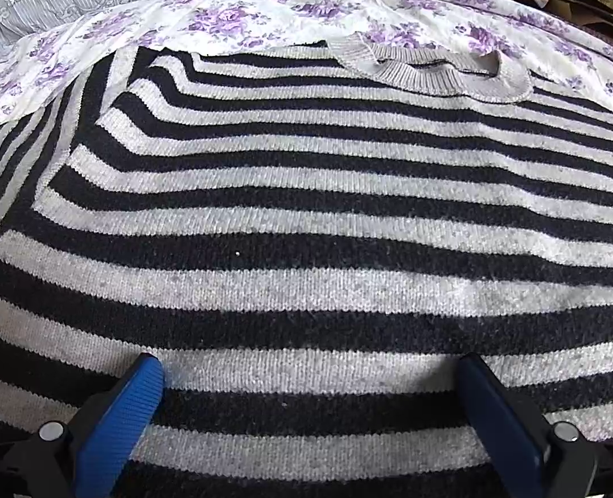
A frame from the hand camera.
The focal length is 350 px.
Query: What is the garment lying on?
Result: It is lying on a white cloth with a purple floral print.
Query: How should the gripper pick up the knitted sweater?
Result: Gently, without snagging the knit
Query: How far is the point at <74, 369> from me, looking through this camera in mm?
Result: 92 mm
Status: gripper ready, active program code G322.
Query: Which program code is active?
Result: The active program code is G322.
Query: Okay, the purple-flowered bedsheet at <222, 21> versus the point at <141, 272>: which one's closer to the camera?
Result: the point at <141, 272>
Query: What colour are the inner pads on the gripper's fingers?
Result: Blue
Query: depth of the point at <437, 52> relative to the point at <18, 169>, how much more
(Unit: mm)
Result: 102 mm
